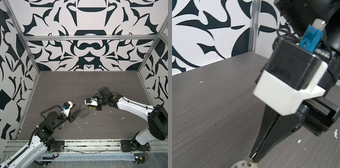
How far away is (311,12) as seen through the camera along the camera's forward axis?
197 mm

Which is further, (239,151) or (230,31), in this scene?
(230,31)

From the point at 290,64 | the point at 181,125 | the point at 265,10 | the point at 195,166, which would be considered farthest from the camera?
the point at 265,10

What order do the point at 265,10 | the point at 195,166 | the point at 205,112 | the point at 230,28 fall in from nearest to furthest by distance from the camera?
1. the point at 195,166
2. the point at 205,112
3. the point at 230,28
4. the point at 265,10

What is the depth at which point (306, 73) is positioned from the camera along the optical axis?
0.11 meters

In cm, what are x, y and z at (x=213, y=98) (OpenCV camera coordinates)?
(-13.8, 4.4, 52.5)

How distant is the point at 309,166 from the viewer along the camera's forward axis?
0.35 metres

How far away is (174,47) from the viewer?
634mm

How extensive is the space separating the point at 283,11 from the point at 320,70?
0.10 m

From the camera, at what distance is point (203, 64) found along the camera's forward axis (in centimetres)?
76.4

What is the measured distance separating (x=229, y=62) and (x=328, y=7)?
622 millimetres

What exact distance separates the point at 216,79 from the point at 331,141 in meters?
0.43

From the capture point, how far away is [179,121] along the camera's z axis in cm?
42.2

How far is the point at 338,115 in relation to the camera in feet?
0.59

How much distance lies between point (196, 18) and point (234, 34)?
0.745 ft

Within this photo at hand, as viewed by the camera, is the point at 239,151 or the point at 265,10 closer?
the point at 239,151

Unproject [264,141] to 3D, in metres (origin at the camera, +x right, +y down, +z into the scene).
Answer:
(0.009, 0.064, 0.196)

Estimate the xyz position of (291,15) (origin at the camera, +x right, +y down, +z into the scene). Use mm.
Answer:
(41, -73, 202)

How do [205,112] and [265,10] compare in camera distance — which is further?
[265,10]

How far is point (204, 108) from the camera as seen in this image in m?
0.48

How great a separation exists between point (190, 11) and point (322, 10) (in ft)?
1.92

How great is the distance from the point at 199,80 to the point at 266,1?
52.0cm

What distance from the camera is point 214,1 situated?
2.342 ft
